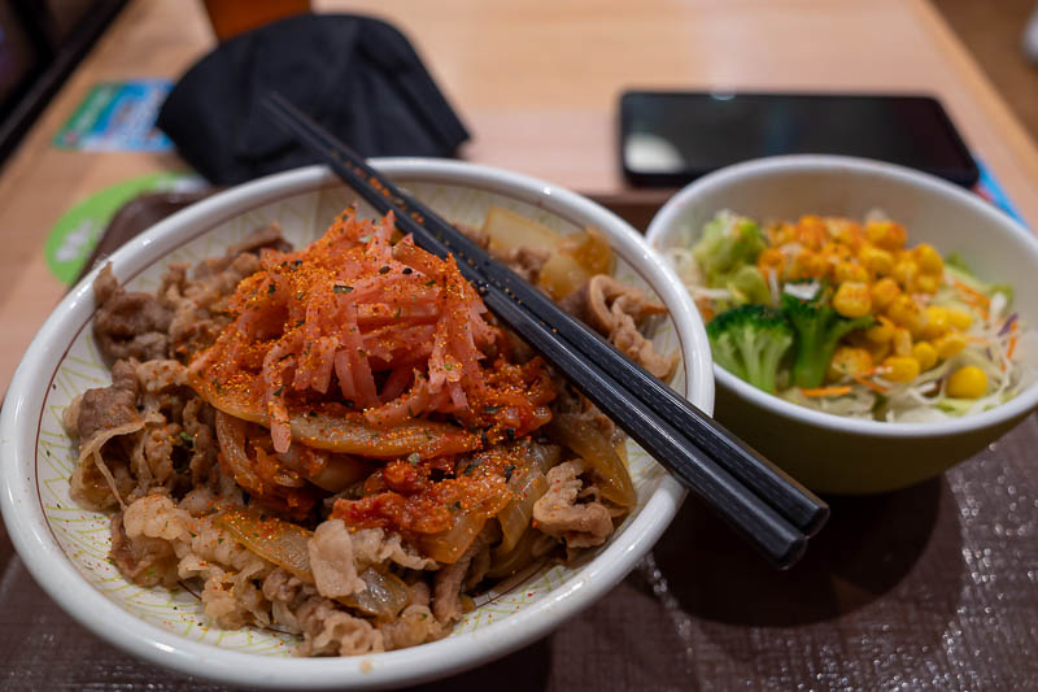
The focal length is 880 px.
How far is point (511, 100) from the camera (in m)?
0.47
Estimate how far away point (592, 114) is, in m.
0.46
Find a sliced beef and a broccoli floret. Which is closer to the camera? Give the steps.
Sliced beef: at (620, 320), depth ≈ 24.1 cm
Broccoli floret: at (815, 331), depth ≈ 28.5 cm
Depths: 24.1 < 28.5
Closer to the camera: sliced beef
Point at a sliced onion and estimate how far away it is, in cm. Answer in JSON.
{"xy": [347, 429], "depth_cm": 20.8}
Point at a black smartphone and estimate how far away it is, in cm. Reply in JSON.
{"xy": [784, 130], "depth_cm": 42.6}
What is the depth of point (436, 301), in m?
0.22
